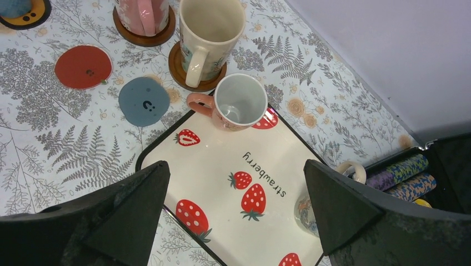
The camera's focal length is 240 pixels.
the pink handle at [195, 98]/the strawberry tray at [237, 184] farther from lens: the strawberry tray
measured depth of the dark brown coaster at [208, 85]: 44.9 centimetres
depth reading for the grey-blue coaster at [143, 100]: 41.8 centimetres
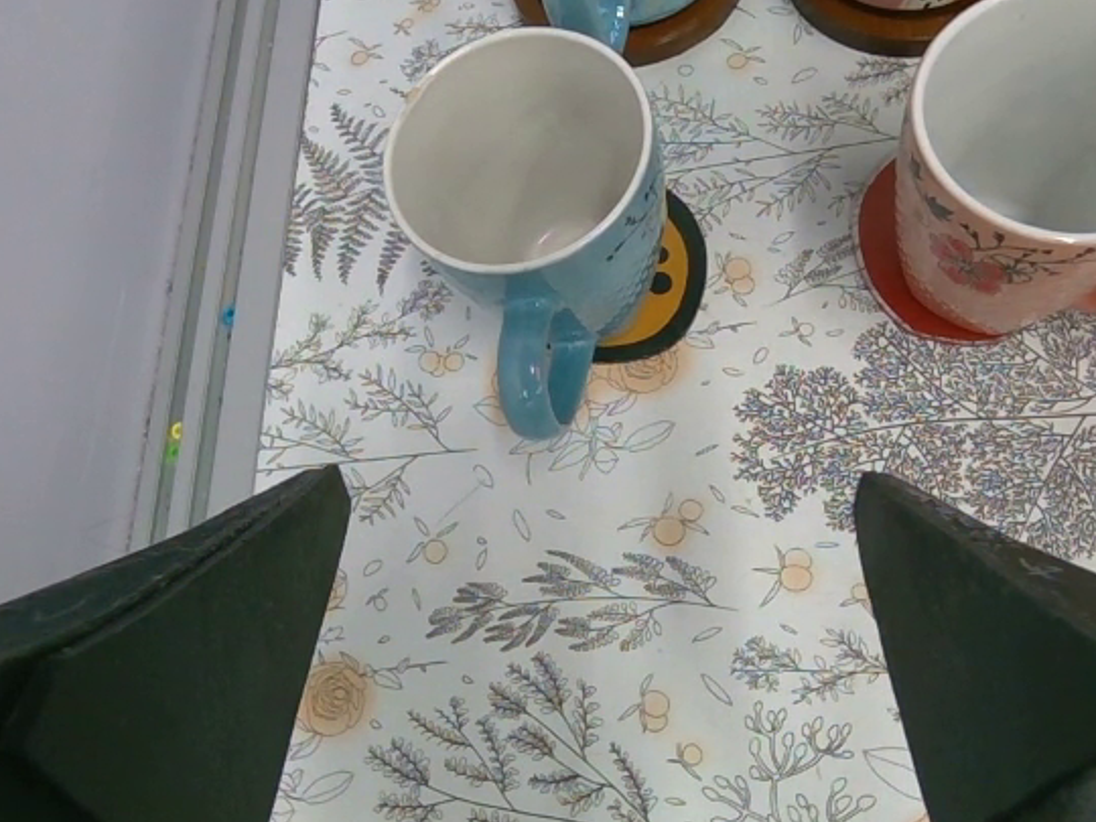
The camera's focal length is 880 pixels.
the pink-handled cup at [1068, 141]/the red coaster at [875, 222] farther from lens: the red coaster
measured depth of the black-and-orange coaster at [656, 331]: 34.3 centimetres
depth reading for the white-and-blue mug at [524, 171]: 32.4 centimetres
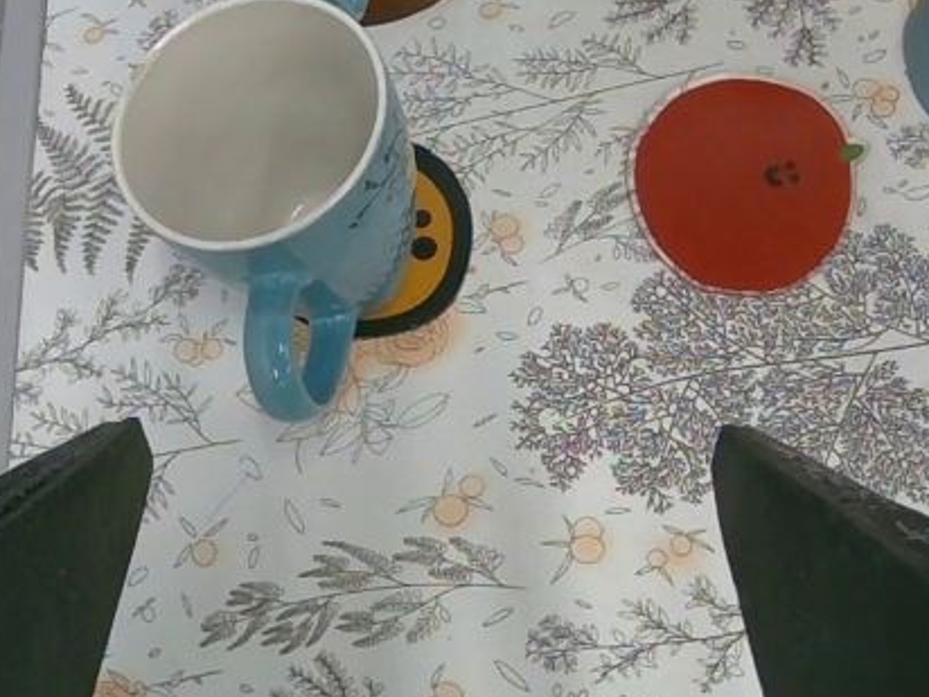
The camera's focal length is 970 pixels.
measured depth of the red coaster at [742, 152]: 35.6 centimetres
depth reading for the white-and-blue cup at [258, 147]: 32.8 centimetres
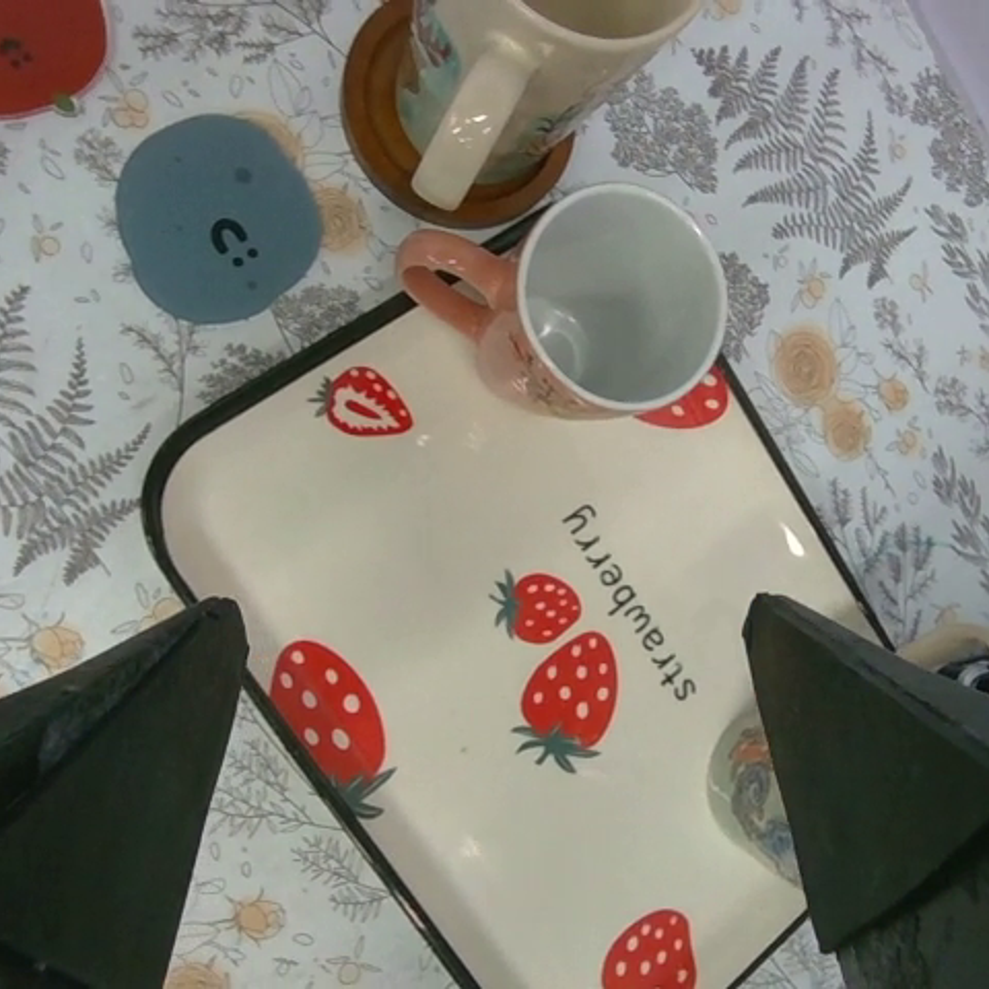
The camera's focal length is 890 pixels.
measured depth of the pink handle at [433, 252]: 31.8 centimetres
depth reading for the strawberry tray at [493, 565]: 40.6 centimetres
